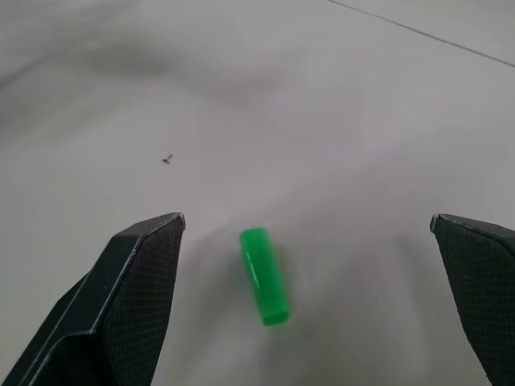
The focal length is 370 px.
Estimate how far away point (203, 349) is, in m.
0.110
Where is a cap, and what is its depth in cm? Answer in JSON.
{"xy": [263, 276], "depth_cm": 12.3}
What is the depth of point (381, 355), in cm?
10.6
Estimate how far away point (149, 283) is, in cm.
7.5
